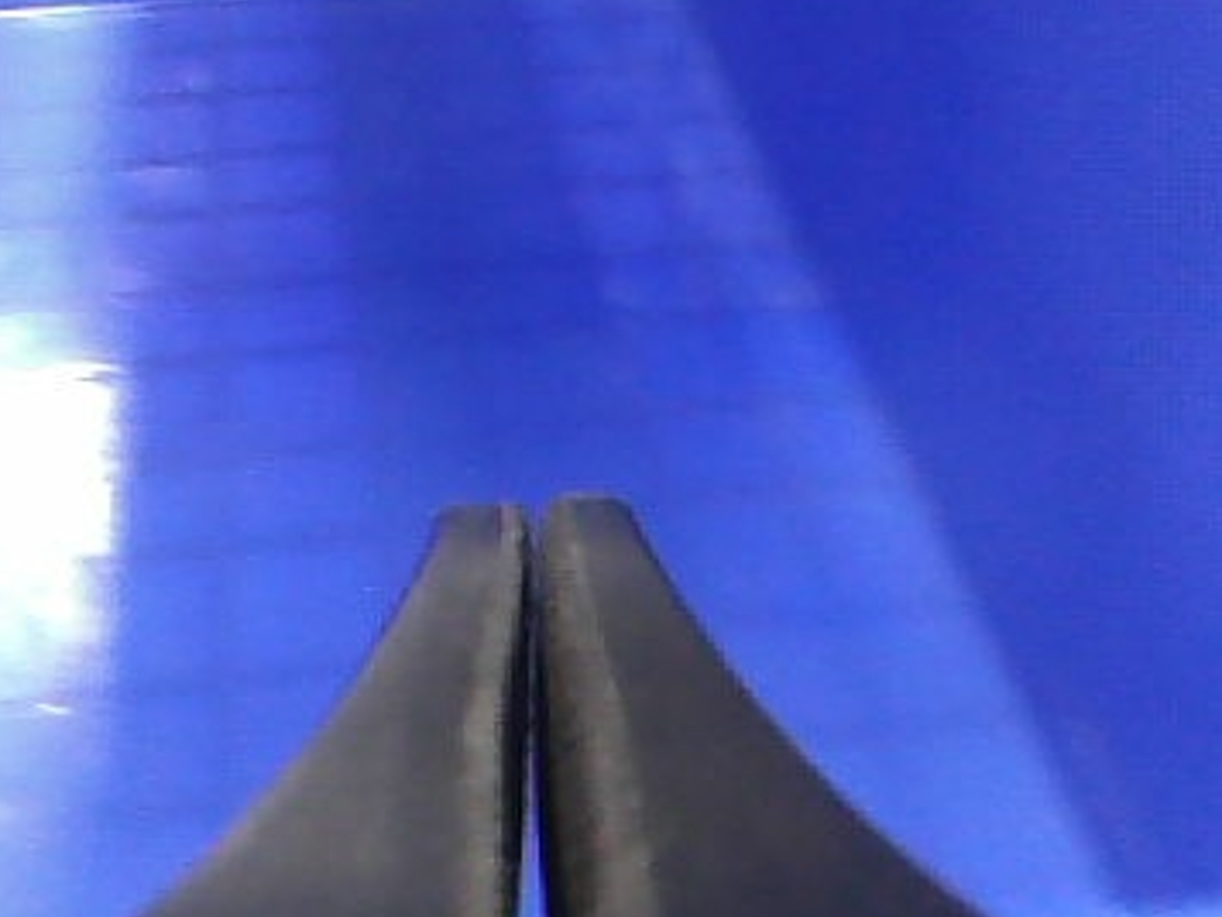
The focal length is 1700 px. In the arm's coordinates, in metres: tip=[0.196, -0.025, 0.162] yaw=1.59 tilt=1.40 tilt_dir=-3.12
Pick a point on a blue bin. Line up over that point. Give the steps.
Blue bin: at (183, 25)
Going straight down, the gripper lands: below the picture
Gap right in the picture ≈ -0.104 m
Gap up in the picture ≈ 0.412 m
Picture right, in the arm's axes = (cos(yaw), sin(yaw)) = (cos(1.59), sin(1.59)) = (-0.019, 1.000)
Picture up, in the arm's axes = (-sin(yaw), cos(yaw)) = (-1.000, -0.019)
Move = gap right × picture right + gap up × picture up = -0.104 × (-0.019, 1.000) + 0.412 × (-1.000, -0.019) = (-0.410, -0.112) m
Target = tip + move = (0.196, -0.025) + (-0.410, -0.112) = (-0.214, -0.137) m
Distance to move = √((-0.410)² + (-0.112)²) = 0.425 m
Lined up already (within 0.02 m)? 0.425 ≥ 0.02, so no
